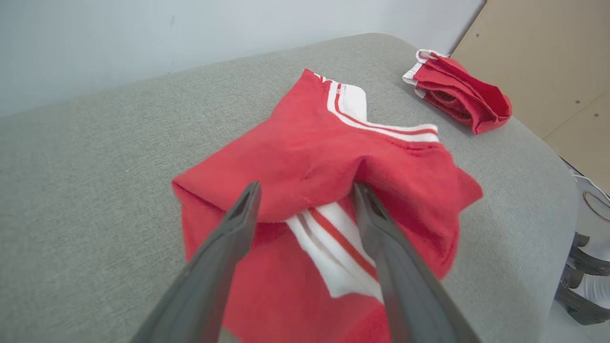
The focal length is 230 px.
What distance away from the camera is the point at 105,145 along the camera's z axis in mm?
191

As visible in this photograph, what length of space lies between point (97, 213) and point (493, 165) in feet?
1.303

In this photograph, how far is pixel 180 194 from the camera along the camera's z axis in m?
0.169

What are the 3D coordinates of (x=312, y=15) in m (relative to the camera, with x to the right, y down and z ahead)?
(0.020, -0.329, 0.503)

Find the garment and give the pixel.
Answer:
[309, 157]

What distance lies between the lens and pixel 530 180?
28.0 cm

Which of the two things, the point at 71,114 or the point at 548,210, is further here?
the point at 548,210

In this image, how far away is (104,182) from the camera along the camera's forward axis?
17.0 centimetres

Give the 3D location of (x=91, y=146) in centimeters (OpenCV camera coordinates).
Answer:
(-17.8, -1.6, 18.9)

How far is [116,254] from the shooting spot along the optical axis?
14.2cm

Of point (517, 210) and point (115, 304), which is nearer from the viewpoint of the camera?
point (115, 304)

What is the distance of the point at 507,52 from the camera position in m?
0.885

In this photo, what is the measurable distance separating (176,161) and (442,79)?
0.325 m

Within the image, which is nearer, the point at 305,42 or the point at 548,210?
the point at 548,210

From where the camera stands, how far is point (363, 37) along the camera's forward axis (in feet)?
1.524

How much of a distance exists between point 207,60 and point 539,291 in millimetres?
549

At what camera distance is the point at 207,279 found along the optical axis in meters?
0.061

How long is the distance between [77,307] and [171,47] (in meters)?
0.384
